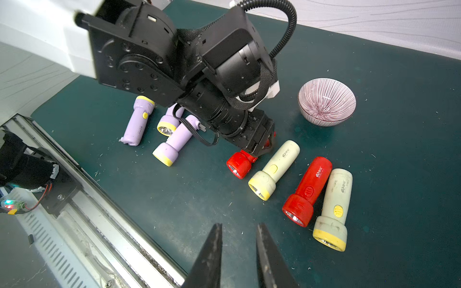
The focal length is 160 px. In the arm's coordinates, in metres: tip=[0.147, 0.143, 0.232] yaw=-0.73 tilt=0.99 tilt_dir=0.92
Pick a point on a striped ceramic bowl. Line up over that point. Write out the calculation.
Striped ceramic bowl: pixel (326, 101)
Where the gripper would land: (251, 238)
Error right in the image: about 0.190 m
Error up in the image: about 0.266 m
Image right, in the arm's axes = (cos(yaw), sin(yaw)) = (cos(-0.73), sin(-0.73)) = (0.745, -0.667)
Image up, in the arm's axes = (-sin(yaw), cos(yaw)) = (0.667, 0.745)
Move = error right * image right + error up * image up = 0.190 * (0.745, -0.667) + 0.266 * (0.667, 0.745) = (0.319, 0.071) m
New position = tip + move = (0.147, 0.143) + (0.319, 0.071) = (0.466, 0.214) m
Distance to move = sqrt(0.319^2 + 0.071^2) = 0.327 m
Already lined up (within 0.02 m)? 0.327 >= 0.02, so no
